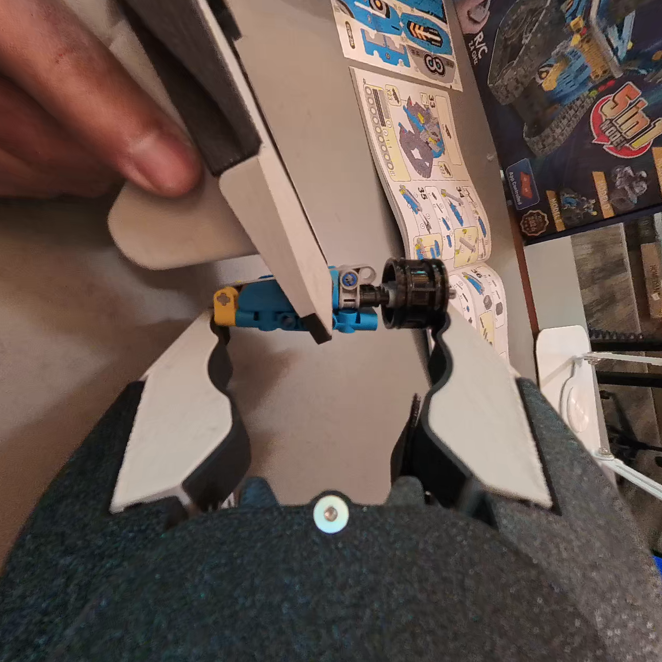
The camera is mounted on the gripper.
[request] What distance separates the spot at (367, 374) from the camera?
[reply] About 22.9 cm.
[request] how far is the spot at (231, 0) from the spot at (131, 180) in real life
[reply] Around 20.8 cm.
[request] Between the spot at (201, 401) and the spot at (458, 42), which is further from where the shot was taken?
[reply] The spot at (458, 42), it's more distant.
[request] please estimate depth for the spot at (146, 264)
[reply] The camera is 9.5 cm from the spot at (146, 264).
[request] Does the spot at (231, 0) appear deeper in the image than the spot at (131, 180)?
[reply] yes
